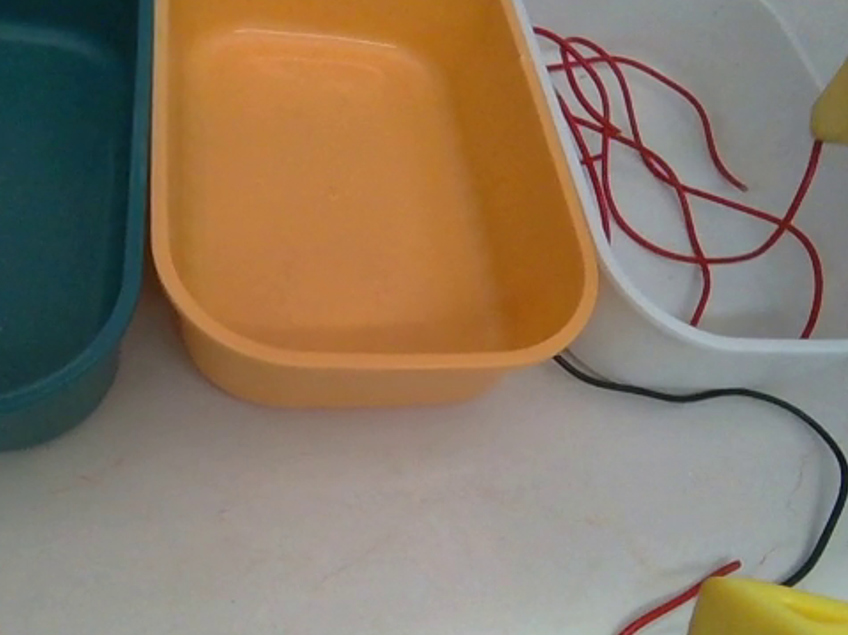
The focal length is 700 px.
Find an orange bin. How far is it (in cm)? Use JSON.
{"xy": [369, 230], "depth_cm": 32.8}
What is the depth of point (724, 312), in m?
0.349
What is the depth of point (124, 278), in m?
0.219
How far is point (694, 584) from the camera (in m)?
0.281
